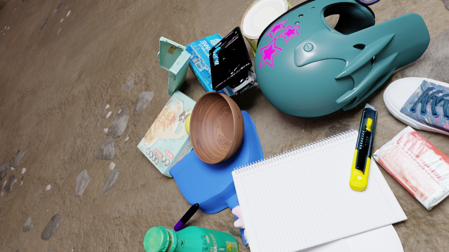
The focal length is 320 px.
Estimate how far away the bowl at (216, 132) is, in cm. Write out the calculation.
Opposite edges: (216, 91), (216, 164)
True size ≈ 15.0 cm
Size in pixels = 164 - 91 = 73 px
Distance = focal length * true size / size in pixels = 320 * 15.0 / 73 = 65.8 cm
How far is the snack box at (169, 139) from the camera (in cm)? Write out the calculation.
Opposite edges: (195, 101), (152, 164)
True size ≈ 19.8 cm
Size in pixels = sqrt((195 - 152)^2 + (164 - 101)^2) = 76 px
Distance = focal length * true size / size in pixels = 320 * 19.8 / 76 = 83.4 cm
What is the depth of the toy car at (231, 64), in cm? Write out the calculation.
Opposite edges: (235, 27), (241, 92)
True size ≈ 13.9 cm
Size in pixels = sqrt((241 - 235)^2 + (92 - 27)^2) = 65 px
Distance = focal length * true size / size in pixels = 320 * 13.9 / 65 = 68.4 cm
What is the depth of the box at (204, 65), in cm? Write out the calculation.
Opposite edges: (214, 34), (230, 96)
True size ≈ 16.1 cm
Size in pixels = sqrt((230 - 214)^2 + (96 - 34)^2) = 64 px
Distance = focal length * true size / size in pixels = 320 * 16.1 / 64 = 80.5 cm
